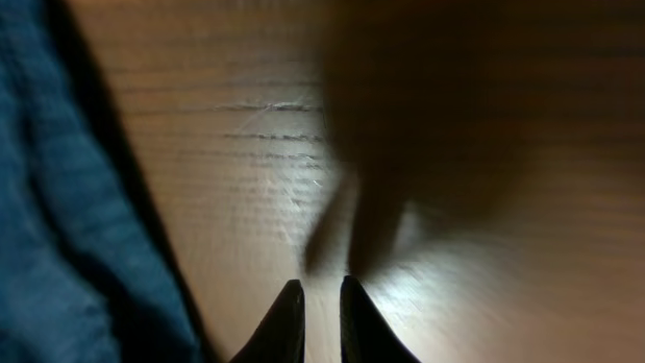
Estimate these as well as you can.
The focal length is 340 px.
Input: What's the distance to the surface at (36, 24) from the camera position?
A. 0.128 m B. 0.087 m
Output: B. 0.087 m
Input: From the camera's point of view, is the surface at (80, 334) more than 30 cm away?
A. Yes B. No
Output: B. No
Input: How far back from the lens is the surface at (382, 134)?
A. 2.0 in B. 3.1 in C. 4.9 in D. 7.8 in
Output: B. 3.1 in
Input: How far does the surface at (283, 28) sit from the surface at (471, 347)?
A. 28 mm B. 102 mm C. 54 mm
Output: B. 102 mm
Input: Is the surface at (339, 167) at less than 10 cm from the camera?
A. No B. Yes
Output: B. Yes
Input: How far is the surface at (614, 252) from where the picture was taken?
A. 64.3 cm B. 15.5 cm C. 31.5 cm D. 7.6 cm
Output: D. 7.6 cm
